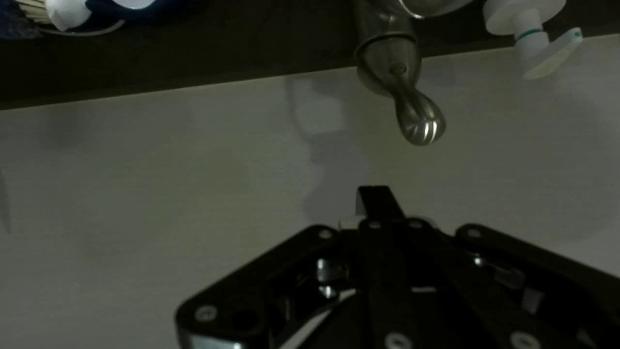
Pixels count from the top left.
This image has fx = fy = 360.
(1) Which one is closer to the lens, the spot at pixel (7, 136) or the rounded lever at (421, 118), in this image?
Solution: rounded lever at (421, 118)
